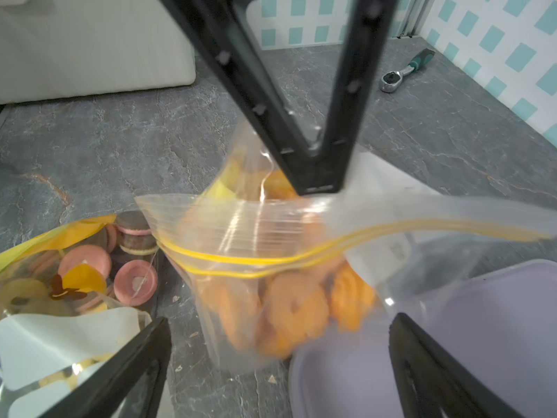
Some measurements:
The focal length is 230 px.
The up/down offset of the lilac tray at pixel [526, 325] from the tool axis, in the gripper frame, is 8.3 cm down.
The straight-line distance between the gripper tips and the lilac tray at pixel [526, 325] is 23.2 cm.
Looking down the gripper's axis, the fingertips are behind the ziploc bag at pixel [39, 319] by 1.1 cm.
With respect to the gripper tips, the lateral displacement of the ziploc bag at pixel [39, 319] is 11.0 cm to the left.
